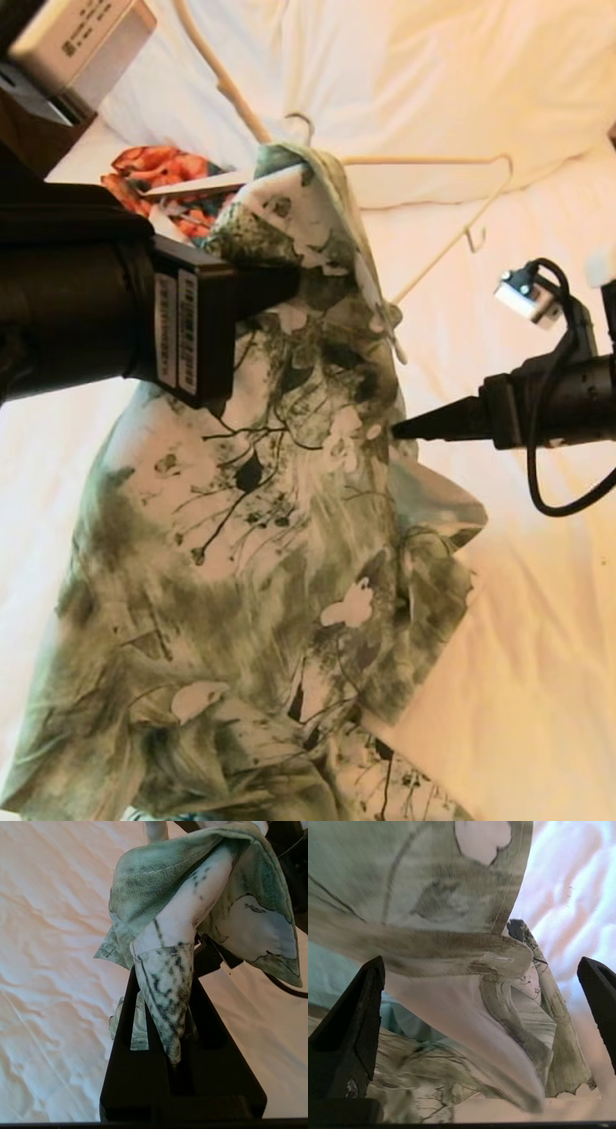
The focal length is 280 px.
Work out how far the spot at pixel (20, 1002) is from the camera's viewpoint. Answer in inches. A rough figure will do. Tell me briefly.
=> Roughly 18 inches from the viewpoint.
Not the pixel distance, the real one: how far is the spot at pixel (44, 862) from the spot at pixel (307, 952)? Answer in inches. A rough figure will do. Tell me briefly.
=> Straight line: 22 inches.
how far is the spot at pixel (20, 1002) from the spot at pixel (256, 1052) in real life
Answer in inches. A rough figure will do. Answer in a sentence.
=> My estimate is 16 inches.
How far is the spot at pixel (112, 857) from the spot at pixel (30, 878)? Answer in inches. A rough figure will do. Tell me briefly.
=> 7 inches or so.
Guess how far the spot at pixel (44, 862) is from the lens. Answer in inches. A rough figure will do. Answer in a sentence.
=> Its depth is about 23 inches.
At what distance from the camera does the spot at pixel (256, 1052) appear? Answer in inches. A rough figure will do. Tell me briefly.
=> Approximately 18 inches.
Which is farther from the spot the photo was taken from, the spot at pixel (3, 1002) or the spot at pixel (112, 857)? Answer in a sentence.
=> That would be the spot at pixel (112, 857).
camera to the spot at pixel (307, 952) distance pls
Answer in inches. A rough figure will do. Tell me briefly.
=> Around 21 inches.
